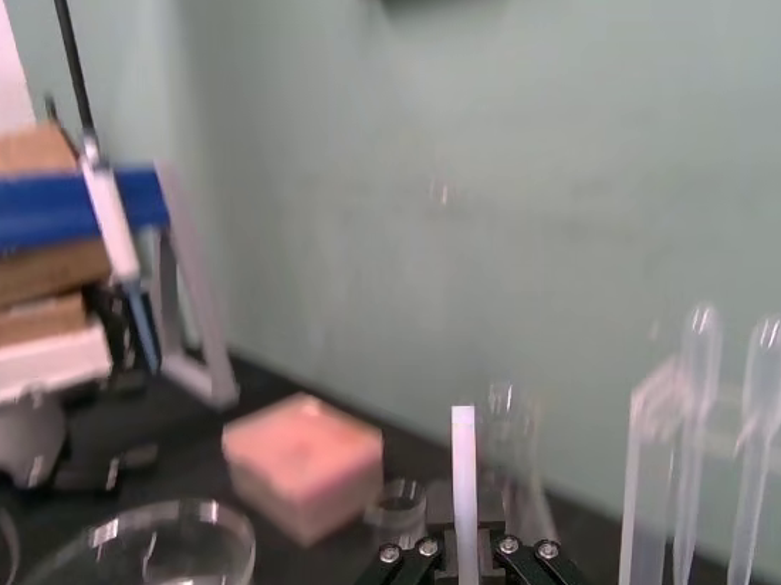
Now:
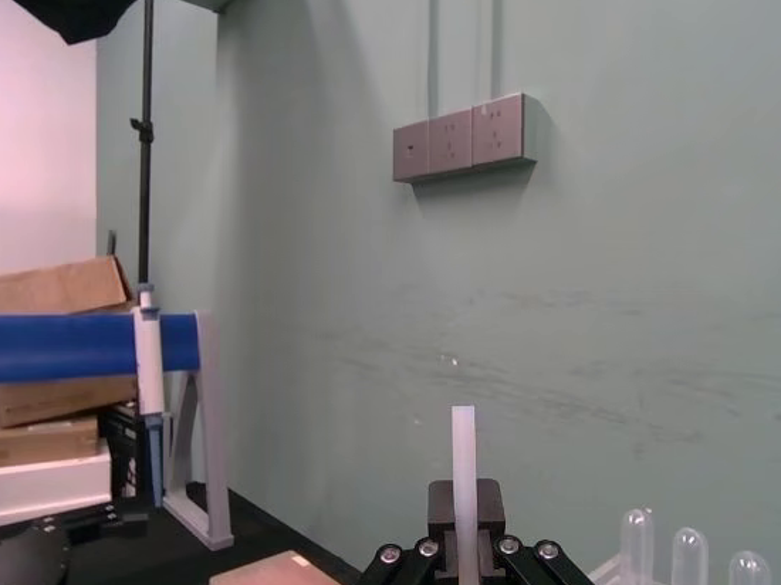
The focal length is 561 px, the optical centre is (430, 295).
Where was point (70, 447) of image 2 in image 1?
[60, 325]
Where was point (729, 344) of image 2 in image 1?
[749, 141]
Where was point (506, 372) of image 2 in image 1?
[501, 199]
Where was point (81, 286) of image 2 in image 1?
[26, 157]
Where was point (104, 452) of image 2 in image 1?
[95, 325]
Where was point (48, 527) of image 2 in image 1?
[36, 405]
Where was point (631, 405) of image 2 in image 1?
[638, 219]
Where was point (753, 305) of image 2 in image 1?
[779, 93]
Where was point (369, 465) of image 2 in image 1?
[366, 309]
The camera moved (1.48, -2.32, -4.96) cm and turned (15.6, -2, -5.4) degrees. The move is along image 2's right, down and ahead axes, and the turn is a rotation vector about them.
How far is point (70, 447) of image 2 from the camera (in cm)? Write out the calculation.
Same point in image 1: (60, 325)
Lens distortion: small
Corrected for the turn = (60, 325) rotated by (-15.6, 2, 5.4) degrees = (64, 446)
Parallax in x = 64 - 70 = -6 px, too small to triangulate
Estimated depth: about 159.5 cm
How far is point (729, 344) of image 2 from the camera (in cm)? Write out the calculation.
Same point in image 1: (749, 141)
Lens distortion: small
Corrected for the turn = (749, 141) rotated by (-15.6, 2, 5.4) degrees = (772, 327)
Parallax in x = 772 - 729 = 43 px
Pixels from centre = 772 - 430 = 342 px
Depth = (focal length * move right - pixels from centre * move ahead) / parallax = (561 * 1.48 - 342 * (-4.96)) / 43 = (830.28 - (-1696.32)) / 43 = 2526.6 / 43 = 58.8 cm
